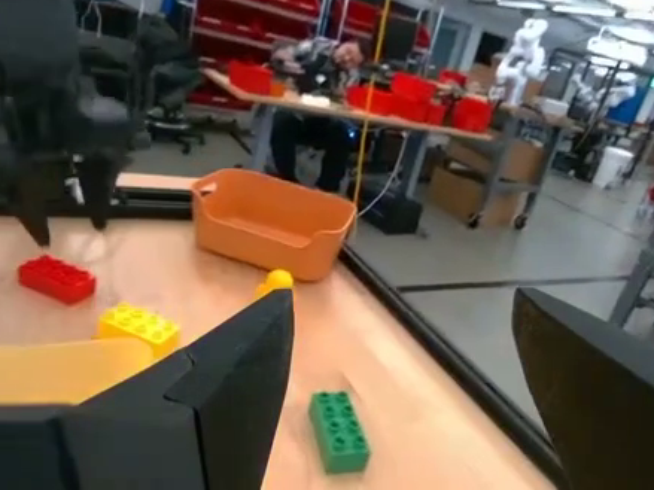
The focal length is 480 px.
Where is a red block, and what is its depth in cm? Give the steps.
Position in the image: (49, 276)
Opposite edges: (21, 265), (92, 294)
Apparent span = √((92 - 21)² + (294 - 265)²) = 77 px
Real span ≈ 7.0 cm
Depth = focal length · real span / apparent span = 480 · 7.0 / 77 = 43.6 cm
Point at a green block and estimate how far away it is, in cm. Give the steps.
Position in the image: (338, 431)
Opposite edges: (316, 438), (359, 426)
Apparent span = √((359 - 316)² + (438 - 426)²) = 45 px
Real span ≈ 3.3 cm
Depth = focal length · real span / apparent span = 480 · 3.3 / 45 = 35.2 cm
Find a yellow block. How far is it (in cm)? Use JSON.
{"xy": [130, 320], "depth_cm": 41.1}
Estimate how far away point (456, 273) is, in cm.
283.0
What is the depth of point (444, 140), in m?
4.038
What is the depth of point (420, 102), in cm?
289.9
